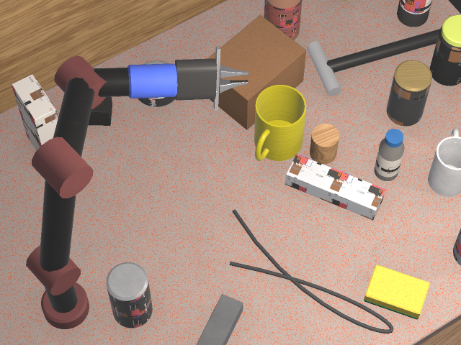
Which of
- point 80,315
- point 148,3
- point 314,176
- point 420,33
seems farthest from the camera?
point 148,3

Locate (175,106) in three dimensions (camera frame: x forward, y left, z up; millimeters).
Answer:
(2076, 101, 121)

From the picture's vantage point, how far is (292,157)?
202.0cm

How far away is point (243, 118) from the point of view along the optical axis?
2028 mm

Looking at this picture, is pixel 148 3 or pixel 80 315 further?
pixel 148 3

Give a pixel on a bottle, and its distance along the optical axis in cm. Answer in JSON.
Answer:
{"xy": [390, 155], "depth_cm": 192.4}

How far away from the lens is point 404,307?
72.87 inches

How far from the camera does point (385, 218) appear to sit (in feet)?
6.435

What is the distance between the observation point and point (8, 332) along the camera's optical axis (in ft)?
6.092

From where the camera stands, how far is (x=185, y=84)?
1.732 metres

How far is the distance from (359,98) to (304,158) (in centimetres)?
19.1

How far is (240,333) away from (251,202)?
245mm

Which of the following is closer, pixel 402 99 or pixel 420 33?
pixel 402 99

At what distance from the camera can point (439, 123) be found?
2.057 meters

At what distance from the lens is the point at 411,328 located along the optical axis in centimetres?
186.0

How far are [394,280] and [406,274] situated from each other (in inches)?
0.94

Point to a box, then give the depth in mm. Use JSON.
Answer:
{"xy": [335, 187], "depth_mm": 1948}

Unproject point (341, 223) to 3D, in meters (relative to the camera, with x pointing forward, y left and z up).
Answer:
(1.957, -0.193, -0.088)

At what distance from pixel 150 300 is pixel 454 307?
503 millimetres
